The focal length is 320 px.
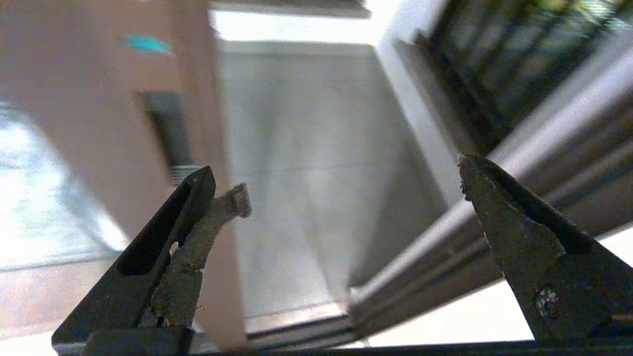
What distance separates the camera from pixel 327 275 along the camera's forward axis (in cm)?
120.8

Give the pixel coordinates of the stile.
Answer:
(88, 128)

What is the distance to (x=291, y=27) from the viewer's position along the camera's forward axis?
1655mm

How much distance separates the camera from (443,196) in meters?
1.38

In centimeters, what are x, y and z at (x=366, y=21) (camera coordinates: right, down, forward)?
(25.9, -84.8, 172.2)

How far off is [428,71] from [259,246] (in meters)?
1.09

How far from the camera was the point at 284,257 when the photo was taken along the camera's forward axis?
121.4 cm

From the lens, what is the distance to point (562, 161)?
1.344 ft

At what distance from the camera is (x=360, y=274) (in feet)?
4.03

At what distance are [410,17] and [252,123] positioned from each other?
3.013 ft

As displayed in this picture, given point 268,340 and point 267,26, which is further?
point 267,26

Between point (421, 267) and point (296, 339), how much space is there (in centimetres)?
59.3

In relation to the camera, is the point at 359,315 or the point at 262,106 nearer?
the point at 359,315

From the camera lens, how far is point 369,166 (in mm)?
1475

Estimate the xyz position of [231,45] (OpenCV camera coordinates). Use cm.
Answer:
(-45.4, -69.3, 166.0)

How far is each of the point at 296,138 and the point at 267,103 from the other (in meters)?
0.24

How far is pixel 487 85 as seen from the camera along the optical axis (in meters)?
1.29
